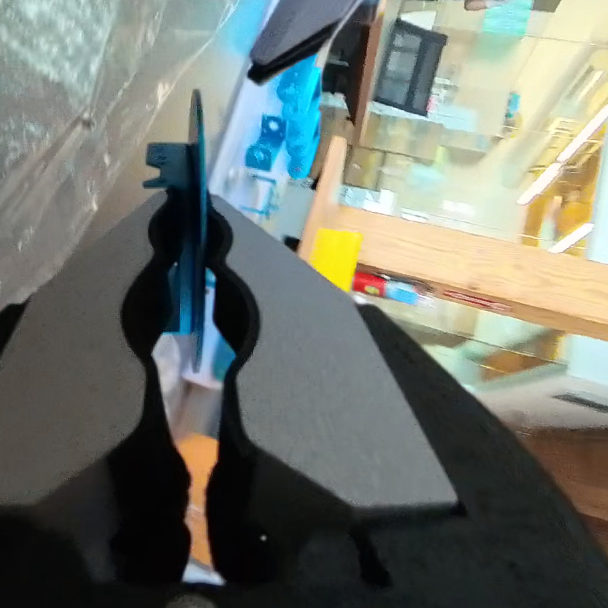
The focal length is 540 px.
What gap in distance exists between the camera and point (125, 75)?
0.218 meters

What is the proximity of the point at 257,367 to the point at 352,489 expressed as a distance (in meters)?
0.023

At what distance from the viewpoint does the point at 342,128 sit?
450.2 centimetres

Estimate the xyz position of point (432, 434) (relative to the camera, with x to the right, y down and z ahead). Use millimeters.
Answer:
(16, 17, 79)

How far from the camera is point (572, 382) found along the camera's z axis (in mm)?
4289

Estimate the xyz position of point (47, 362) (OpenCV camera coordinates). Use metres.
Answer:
(-0.040, 0.009, 0.078)

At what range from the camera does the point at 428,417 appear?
0.081 m

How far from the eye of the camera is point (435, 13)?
487.3 cm

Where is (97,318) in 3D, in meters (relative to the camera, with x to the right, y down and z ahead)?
(-0.036, 0.002, 0.087)

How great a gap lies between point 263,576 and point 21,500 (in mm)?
270

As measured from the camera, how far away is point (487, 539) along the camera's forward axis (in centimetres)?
6.8

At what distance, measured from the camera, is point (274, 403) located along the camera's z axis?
0.079 m

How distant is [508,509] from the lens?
72 millimetres

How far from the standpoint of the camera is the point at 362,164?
179.52 inches
